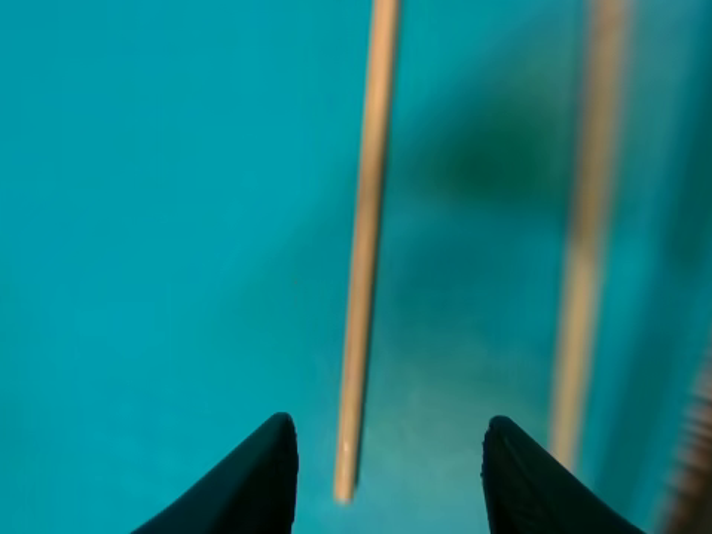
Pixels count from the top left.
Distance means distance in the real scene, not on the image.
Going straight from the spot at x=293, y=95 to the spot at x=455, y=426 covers five inches.
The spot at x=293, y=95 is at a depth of six inches.
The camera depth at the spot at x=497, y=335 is six inches.
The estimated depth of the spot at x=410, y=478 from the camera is seven inches.
